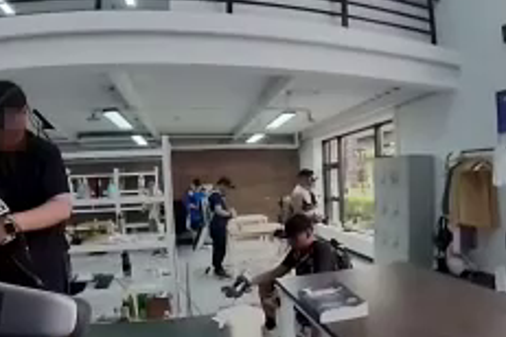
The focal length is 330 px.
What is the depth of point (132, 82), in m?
3.90
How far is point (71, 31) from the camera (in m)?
2.36
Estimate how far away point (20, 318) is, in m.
0.14
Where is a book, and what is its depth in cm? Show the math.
Pixel: (336, 300)
Edge pixels: (302, 308), (363, 299)
Span in the image = √((363 − 302)² + (308 − 299)²) = 62 px
Real span ≈ 23.0 cm
Distance from the camera = focal length × real span / span in the image = 330 × 23.0 / 62 = 122.4 cm
